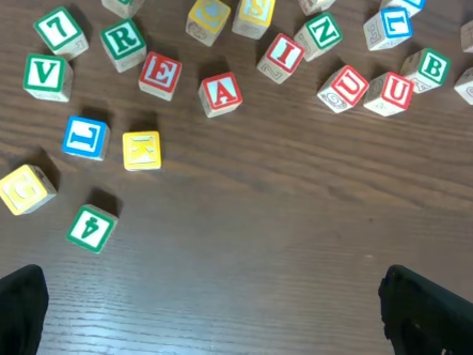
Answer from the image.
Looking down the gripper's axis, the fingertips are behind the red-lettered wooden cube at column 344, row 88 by 9.9 inches.
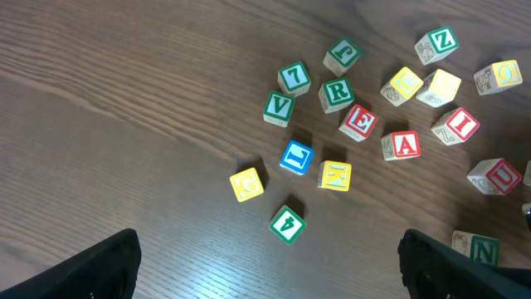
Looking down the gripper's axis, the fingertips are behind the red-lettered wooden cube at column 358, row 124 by 8.5 inches.
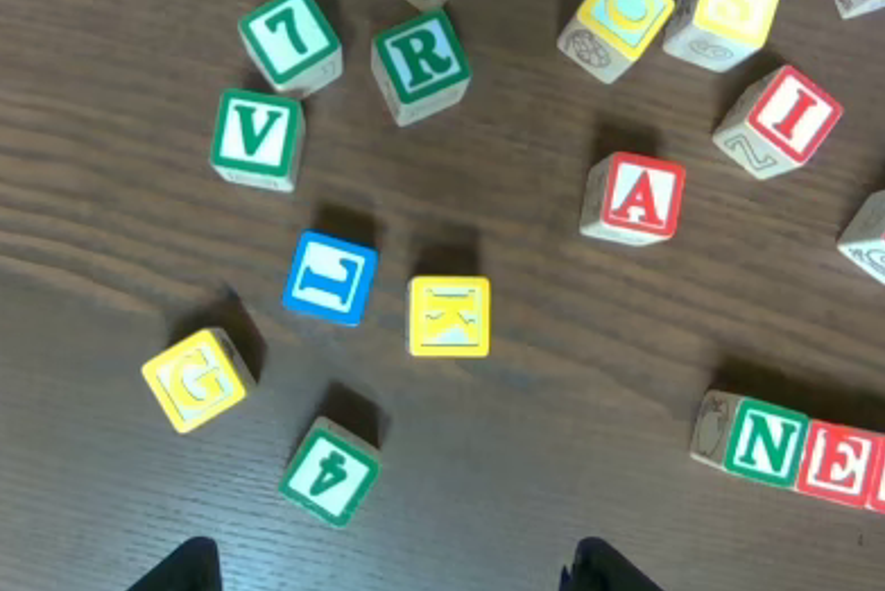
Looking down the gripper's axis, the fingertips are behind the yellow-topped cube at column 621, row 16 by 9.2 inches.
